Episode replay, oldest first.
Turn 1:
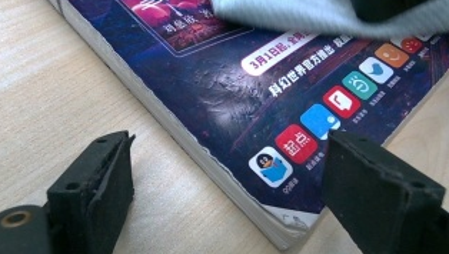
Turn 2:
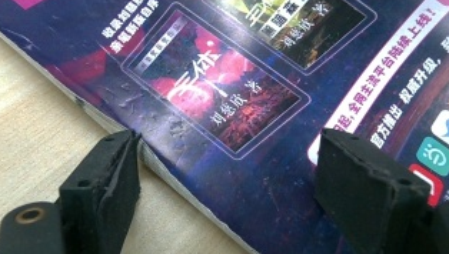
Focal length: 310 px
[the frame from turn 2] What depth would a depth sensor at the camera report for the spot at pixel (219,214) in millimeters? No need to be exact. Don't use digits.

One hundred four millimetres

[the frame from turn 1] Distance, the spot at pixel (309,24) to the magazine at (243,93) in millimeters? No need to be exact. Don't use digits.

Fifty-one millimetres

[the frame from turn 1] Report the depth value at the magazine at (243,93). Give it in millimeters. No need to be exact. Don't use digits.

One hundred twenty-one millimetres

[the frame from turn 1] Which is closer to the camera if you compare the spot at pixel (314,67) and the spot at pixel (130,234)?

The spot at pixel (130,234)

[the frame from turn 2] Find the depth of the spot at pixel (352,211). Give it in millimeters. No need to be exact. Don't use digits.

Seventy-nine millimetres

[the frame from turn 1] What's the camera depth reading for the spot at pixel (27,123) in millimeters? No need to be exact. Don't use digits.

One hundred nine millimetres

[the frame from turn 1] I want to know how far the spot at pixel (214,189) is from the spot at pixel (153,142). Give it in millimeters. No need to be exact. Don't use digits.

Twenty-eight millimetres

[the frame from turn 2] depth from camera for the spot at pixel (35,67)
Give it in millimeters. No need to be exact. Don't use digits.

One hundred twenty millimetres

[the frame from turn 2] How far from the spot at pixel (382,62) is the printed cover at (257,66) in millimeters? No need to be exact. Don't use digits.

Fifty-one millimetres

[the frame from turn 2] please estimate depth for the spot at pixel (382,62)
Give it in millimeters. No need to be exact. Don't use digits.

One hundred twenty-seven millimetres

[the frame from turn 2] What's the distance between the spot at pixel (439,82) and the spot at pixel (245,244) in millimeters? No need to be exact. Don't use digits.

One hundred nine millimetres

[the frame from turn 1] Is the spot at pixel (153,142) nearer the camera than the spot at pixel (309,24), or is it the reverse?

The spot at pixel (153,142)

